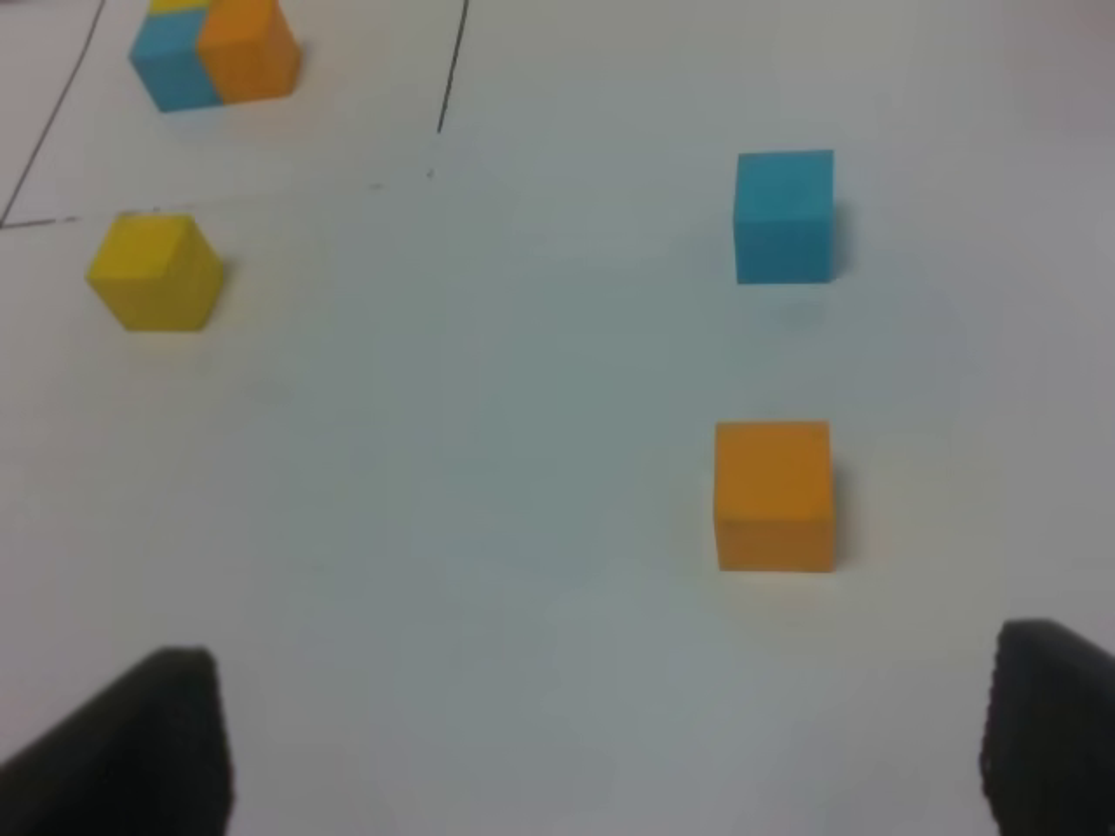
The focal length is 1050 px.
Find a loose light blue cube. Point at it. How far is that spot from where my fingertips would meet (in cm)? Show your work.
Where the fingertips would meet: pixel (594, 693), depth ≈ 12.0 cm
Loose light blue cube: pixel (784, 215), depth ≈ 43.4 cm
Forward = object depth - fingertip depth = 43.4 - 12.0 = 31.4 cm
Right of the fingertips ≈ 9.1 cm
Down from the fingertips ≈ -11.7 cm
Distance = √(forward² + right² + down²) = √(31.4² + 9.1² + (-11.7)²) = 34.7 cm
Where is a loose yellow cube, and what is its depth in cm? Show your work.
Pixel: (155, 270)
Edge pixels: (155, 215), (155, 331)
Size in pixels = 331 - 215 = 116 px
True size ≈ 5.5 cm
Depth = focal length × true size / size in pixels = 1050 × 5.5 / 116 = 49.8 cm
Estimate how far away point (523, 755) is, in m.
0.358
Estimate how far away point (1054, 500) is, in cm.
38.1
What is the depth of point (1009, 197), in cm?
47.4
